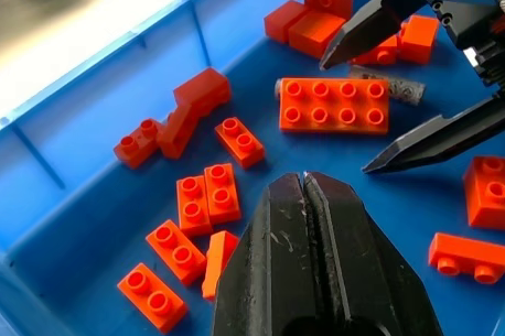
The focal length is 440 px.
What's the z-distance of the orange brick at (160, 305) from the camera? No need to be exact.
Its depth is about 0.18 m.

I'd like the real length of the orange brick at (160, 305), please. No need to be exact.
0.03 m, roughly.

